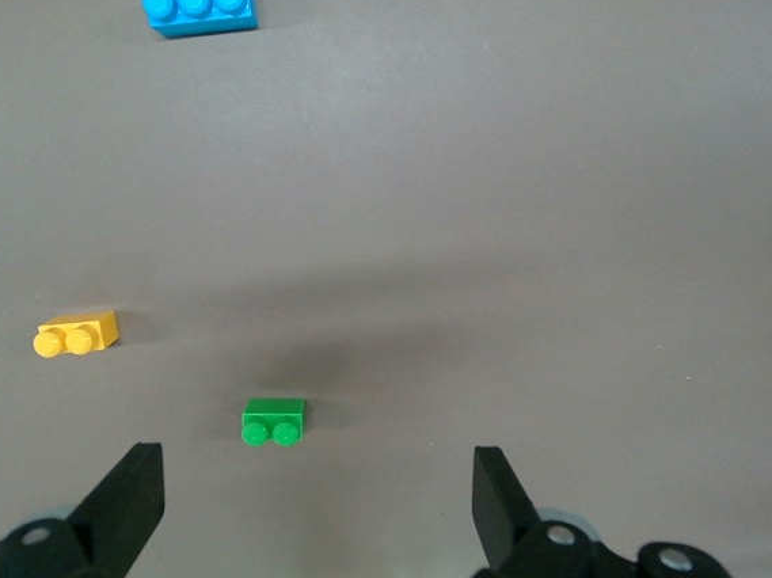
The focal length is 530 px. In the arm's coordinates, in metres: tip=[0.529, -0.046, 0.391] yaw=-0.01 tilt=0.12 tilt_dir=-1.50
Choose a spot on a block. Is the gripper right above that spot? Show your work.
Block: at (194, 8)
Spot straight below the gripper: (340, 239)
Offset right in the image: about -0.123 m
Offset up in the image: about 0.218 m
Image right, in the arm's axes = (cos(yaw), sin(yaw)) = (cos(-0.01), sin(-0.01)) = (1.000, -0.010)
Image up, in the arm's axes = (-sin(yaw), cos(yaw)) = (0.010, 1.000)
Move = offset right * image right + offset up * image up = -0.123 * (1.000, -0.010) + 0.218 * (0.010, 1.000) = (-0.121, 0.219) m
Target = tip + move = (0.529, -0.046) + (-0.121, 0.219) = (0.408, 0.173) m
Length of the move = sqrt((-0.121)^2 + 0.219^2) = 0.250 m
Lined up (within 0.02 m)? 0.250 >= 0.02, so no
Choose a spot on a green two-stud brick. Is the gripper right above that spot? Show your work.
Green two-stud brick: at (266, 418)
Spot straight below the gripper: (340, 239)
Offset right in the image: about -0.080 m
Offset up in the image: about -0.180 m
Image right, in the arm's axes = (cos(yaw), sin(yaw)) = (cos(-0.01), sin(-0.01)) = (1.000, -0.010)
Image up, in the arm's axes = (-sin(yaw), cos(yaw)) = (0.010, 1.000)
Move = offset right * image right + offset up * image up = -0.080 * (1.000, -0.010) + (-0.180) * (0.010, 1.000) = (-0.082, -0.179) m
Target = tip + move = (0.529, -0.046) + (-0.082, -0.179) = (0.447, -0.225) m
Length of the move = sqrt((-0.082)^2 + (-0.179)^2) = 0.197 m
Lined up (within 0.02 m)? 0.197 >= 0.02, so no
